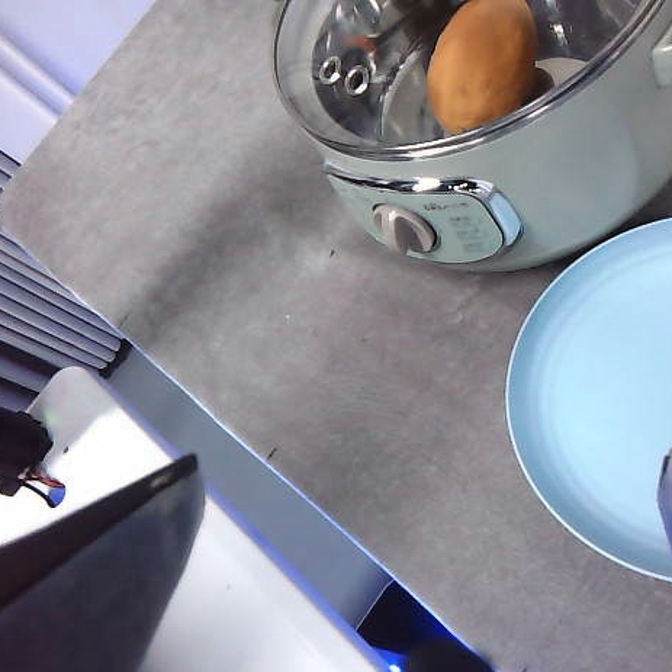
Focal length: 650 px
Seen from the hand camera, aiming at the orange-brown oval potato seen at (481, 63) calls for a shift up.
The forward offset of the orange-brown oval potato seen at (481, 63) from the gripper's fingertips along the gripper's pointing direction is 12 in.
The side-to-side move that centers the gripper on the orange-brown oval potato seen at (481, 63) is 1 in right.
